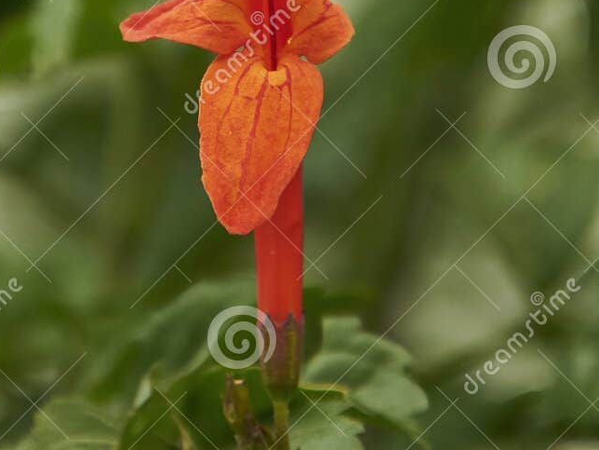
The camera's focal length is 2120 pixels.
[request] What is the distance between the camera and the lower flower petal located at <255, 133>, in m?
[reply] 0.170 m or so.
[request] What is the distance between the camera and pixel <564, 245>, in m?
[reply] 0.242 m or so.
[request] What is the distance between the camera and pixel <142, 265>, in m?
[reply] 0.255 m or so.
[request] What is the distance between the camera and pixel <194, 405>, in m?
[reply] 0.193 m or so.
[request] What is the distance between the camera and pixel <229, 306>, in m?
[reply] 0.201 m or so.
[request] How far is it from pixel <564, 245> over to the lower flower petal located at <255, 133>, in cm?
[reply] Around 8.5 cm.
